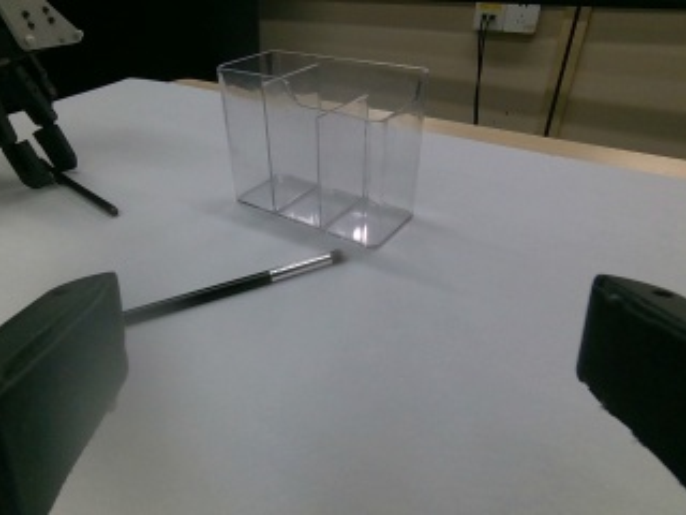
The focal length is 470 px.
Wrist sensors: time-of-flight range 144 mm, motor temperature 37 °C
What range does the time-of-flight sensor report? 144 mm
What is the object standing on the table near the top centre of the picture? A clear plastic compartment organizer
What's the camera's distance to the organizer at (326, 146)? The organizer at (326, 146) appears at a camera distance of 11.0 inches.
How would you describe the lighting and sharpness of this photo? Dim lighting, slightly soft and grainy
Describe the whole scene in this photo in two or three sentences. A clear plastic organizer with several compartments stands on a white table, with a black-handled brush lying in front of it. Dark gripper fingers show at the left and right edges, and part of another robotic gripper is at the upper left by a thin dark stick-like object. A beige wall with electrical fittings and cables is in the background.
